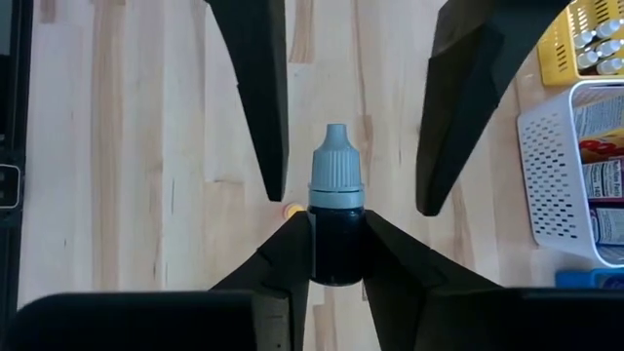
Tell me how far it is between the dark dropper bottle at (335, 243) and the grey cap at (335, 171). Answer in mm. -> 21 millimetres
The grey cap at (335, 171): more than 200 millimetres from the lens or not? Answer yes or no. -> no
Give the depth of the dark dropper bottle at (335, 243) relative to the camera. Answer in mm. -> 92 millimetres
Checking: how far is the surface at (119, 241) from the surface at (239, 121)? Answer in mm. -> 184 millimetres
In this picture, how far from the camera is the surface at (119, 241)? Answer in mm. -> 339 millimetres
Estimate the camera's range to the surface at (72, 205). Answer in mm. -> 336 millimetres
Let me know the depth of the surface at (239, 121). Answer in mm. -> 368 millimetres
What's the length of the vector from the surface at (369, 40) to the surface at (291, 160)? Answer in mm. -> 182 millimetres
